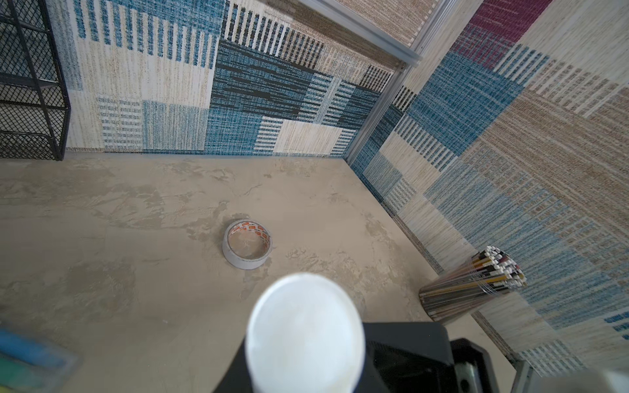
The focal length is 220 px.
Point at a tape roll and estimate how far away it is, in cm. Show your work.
Pixel: (256, 231)
Edge pixels: (237, 267), (255, 222)
Apparent size = sqrt((255 - 237)**2 + (267 - 222)**2) = 48 px
True size ~ 9.3 cm
Distance from the camera = focal length * true size / apparent size = 220 * 9.3 / 48 = 42.6 cm
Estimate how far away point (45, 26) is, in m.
0.291
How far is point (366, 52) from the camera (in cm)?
62.3
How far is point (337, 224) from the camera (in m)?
0.588
